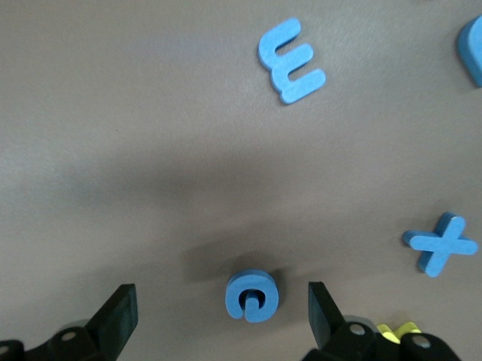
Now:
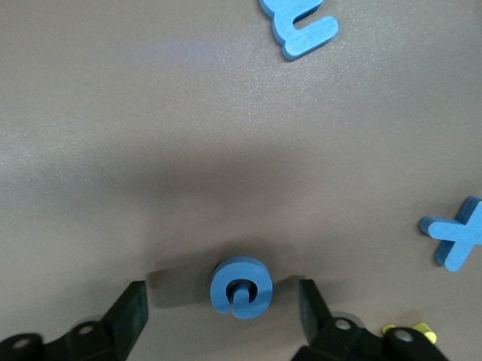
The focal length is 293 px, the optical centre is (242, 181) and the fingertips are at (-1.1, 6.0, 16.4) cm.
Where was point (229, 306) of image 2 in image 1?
[242, 312]
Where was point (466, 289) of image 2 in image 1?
[446, 292]
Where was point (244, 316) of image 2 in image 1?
[255, 320]
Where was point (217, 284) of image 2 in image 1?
[231, 294]
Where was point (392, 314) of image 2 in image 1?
[383, 315]
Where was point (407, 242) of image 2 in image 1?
[393, 253]
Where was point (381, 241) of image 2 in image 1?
[371, 252]
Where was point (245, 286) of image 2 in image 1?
[254, 295]
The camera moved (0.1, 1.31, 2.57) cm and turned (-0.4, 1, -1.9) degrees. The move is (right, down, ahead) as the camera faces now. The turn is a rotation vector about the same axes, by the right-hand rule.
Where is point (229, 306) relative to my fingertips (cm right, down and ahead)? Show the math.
In image 1: (242, 312)
Lens distortion: small
With the camera's turn undone = (242, 312) rotated by (0.4, -1, 1.9) degrees = (233, 309)
Parallax in x = 233 − 229 = 4 px, too small to triangulate
Depth by eye ≈ 14.4 cm
Right of the camera = (x − centre x) × depth / focal length = (229 − 242) × 14.4 / 293 = -0.6 cm
Down from the camera = (y − centre y) × depth / focal length = (306 − 181) × 14.4 / 293 = 6.1 cm
From the fingertips = (right, down, depth) − fingertips = (-0.6, 6.1, 14.4) − (-1.1, 6.0, 16.4) = (0.5, 0.1, -2.0) cm
Is that point where the fingertips would close? yes
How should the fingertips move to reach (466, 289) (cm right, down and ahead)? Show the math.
In image 1: (446, 292)
Lens distortion: small
With the camera's turn undone = (446, 292) rotated by (0.4, -1, 1.9) degrees = (434, 295)
Parallax in x = 434 − 466 = -32 px
Pixels from centre = 434 − 242 = 192 px
Depth = (focal length × move right − pixels from centre × move ahead) / parallax = (293 × 0.1 − 192 × 2.57) / (-32) = (29.3 − 493.44) / (-32) = -464.14 / (-32) = 14.5 cm
Right of the camera = (x − centre x) × depth / focal length = (466 − 242) × 14.5 / 293 = 11.1 cm
Down from the camera = (y − centre y) × depth / focal length = (289 − 181) × 14.5 / 293 = 5.3 cm
From the fingertips = (right, down, depth) − fingertips = (11.1, 5.3, 14.5) − (-1.1, 6.0, 16.4) = (12.2, -0.7, -1.9) cm
Is that point where the fingertips would close? no
